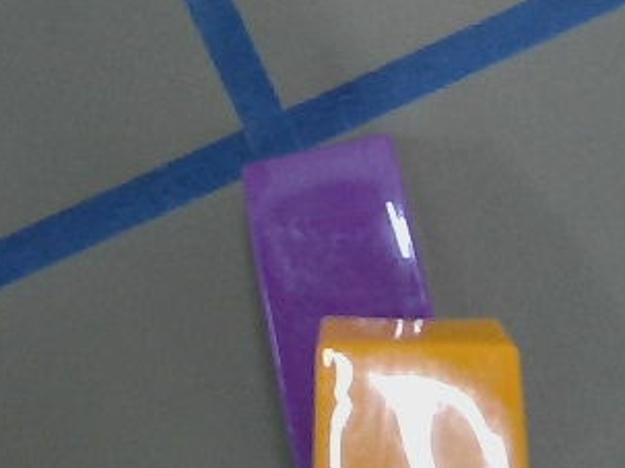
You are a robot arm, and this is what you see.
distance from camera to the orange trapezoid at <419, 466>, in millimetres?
141 mm

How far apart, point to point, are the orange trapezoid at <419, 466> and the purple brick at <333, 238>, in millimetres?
58 mm

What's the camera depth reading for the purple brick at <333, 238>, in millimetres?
188 mm

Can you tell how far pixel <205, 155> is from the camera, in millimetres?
212 mm

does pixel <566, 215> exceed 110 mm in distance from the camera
yes

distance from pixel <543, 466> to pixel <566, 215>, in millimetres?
55 mm

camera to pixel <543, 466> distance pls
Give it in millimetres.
214 mm

